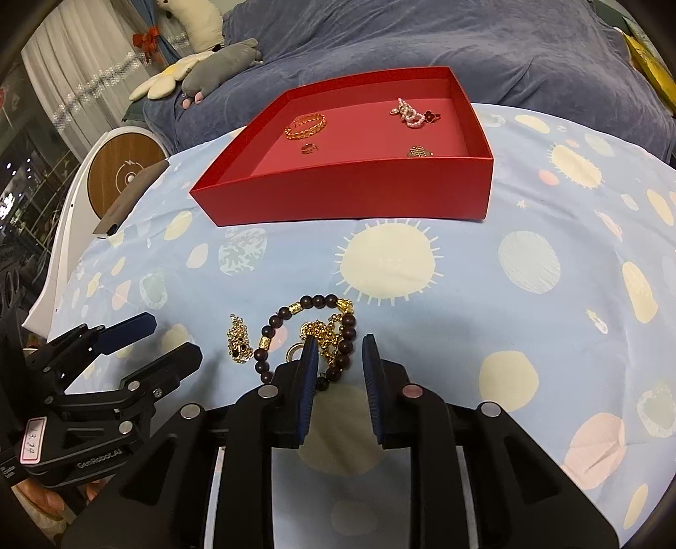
The distance from the camera to the point at (179, 265) comes out to 226 mm.
By my estimate, the point at (361, 58) is 570 mm from the camera.
In terms of distance to the camera, between the point at (164, 109) and the point at (523, 357) the larger belongs to the point at (164, 109).
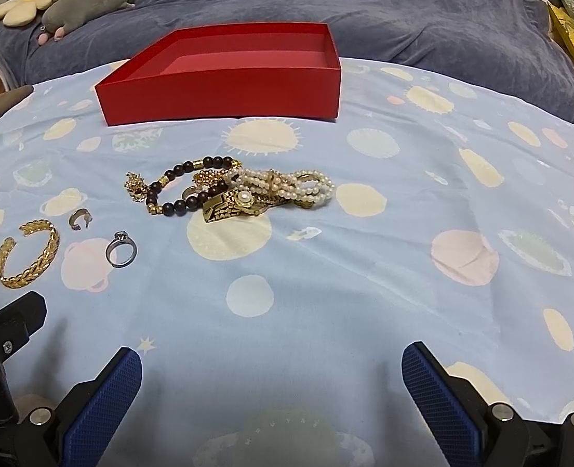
The distance from the camera to the point at (501, 282) comes out to 167 mm.
By my estimate, the point at (192, 463) is 103 mm from the camera.
In terms of distance to the camera, between the point at (455, 373) and the point at (442, 89) the larger belongs to the point at (442, 89).
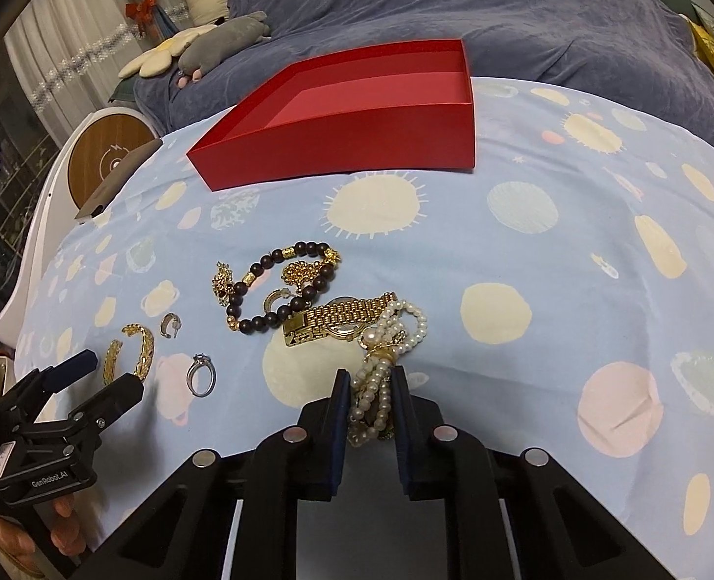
The distance from the camera to the point at (344, 393) comes out to 101 mm.
By my estimate, the point at (243, 53) is 841 mm from the camera.
In terms of distance to the camera, between the point at (320, 258) and the point at (565, 447) the larger belongs to the point at (320, 258).
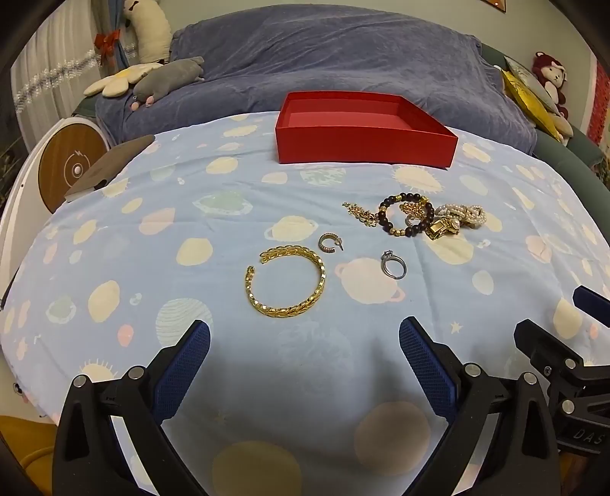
The distance from the camera to the point at (316, 259) comes out to 180 mm.
By my estimate, the point at (384, 393) is 117 mm from the camera.
In terms of distance to the camera, between the point at (211, 163) and the point at (273, 325) the larger belongs to the point at (211, 163).
